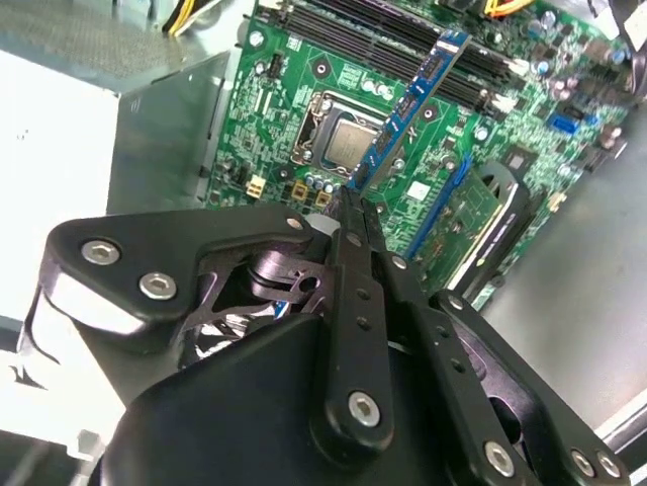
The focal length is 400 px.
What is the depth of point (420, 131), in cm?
26.9
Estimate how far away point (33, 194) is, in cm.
14.4
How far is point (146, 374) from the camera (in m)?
0.070
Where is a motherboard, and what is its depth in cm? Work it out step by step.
Pixel: (531, 105)
Endpoints: (236, 73), (581, 176)
Apparent size = √((581 − 236)² + (176 − 73)²) = 360 px
Physical size ≈ 24.6 cm
Depth = focal length × physical size / apparent size = 400 × 24.6 / 360 = 27.3 cm
